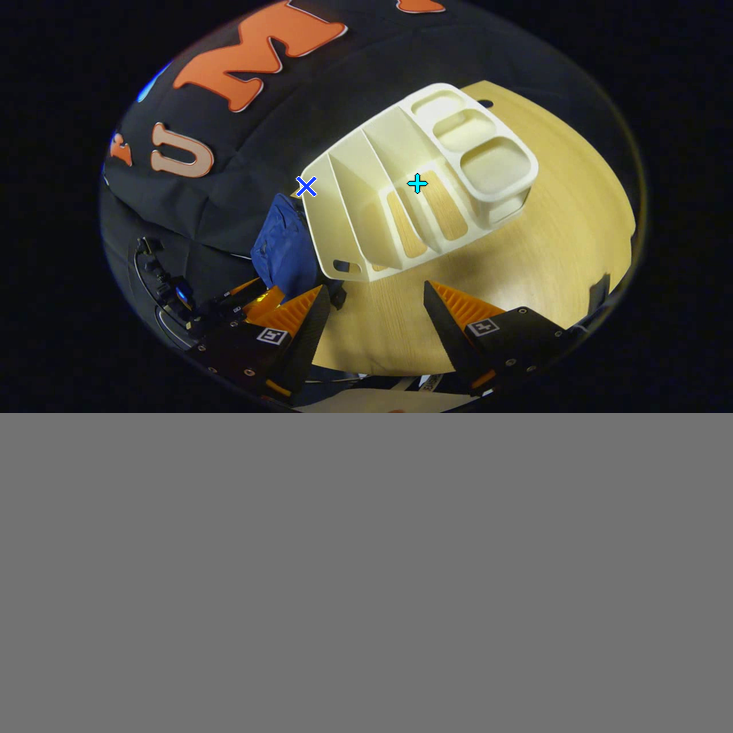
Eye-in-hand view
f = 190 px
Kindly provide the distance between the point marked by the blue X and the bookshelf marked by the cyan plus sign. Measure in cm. 24.5 cm.
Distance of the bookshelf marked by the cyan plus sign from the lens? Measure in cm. 40.5 cm.
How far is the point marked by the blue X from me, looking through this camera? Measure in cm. 36.0 cm.
